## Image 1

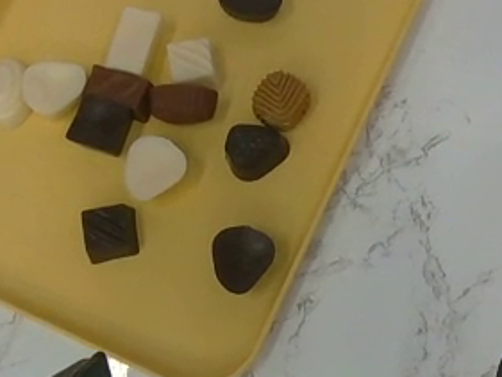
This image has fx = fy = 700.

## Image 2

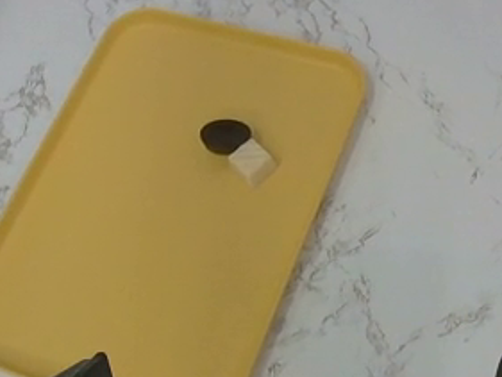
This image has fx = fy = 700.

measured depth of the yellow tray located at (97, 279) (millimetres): 498
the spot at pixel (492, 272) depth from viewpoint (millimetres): 448
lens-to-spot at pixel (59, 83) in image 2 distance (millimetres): 594
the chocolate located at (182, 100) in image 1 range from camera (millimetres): 379
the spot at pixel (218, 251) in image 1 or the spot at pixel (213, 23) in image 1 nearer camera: spot at pixel (218, 251) in image 1
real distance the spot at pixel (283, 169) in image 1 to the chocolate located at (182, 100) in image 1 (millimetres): 63
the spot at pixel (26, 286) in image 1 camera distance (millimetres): 377
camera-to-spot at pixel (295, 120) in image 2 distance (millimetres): 531
